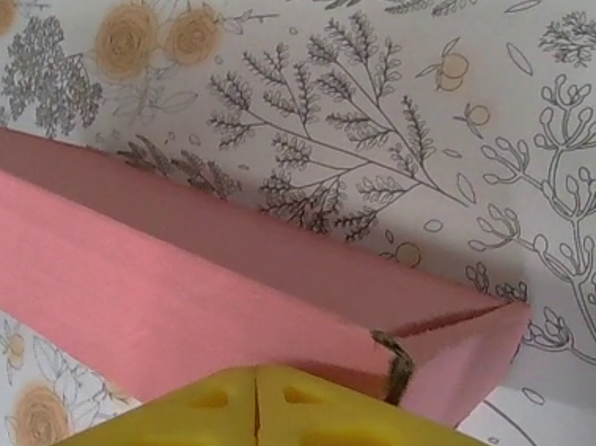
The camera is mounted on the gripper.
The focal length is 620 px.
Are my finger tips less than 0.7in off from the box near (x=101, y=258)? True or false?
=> False.
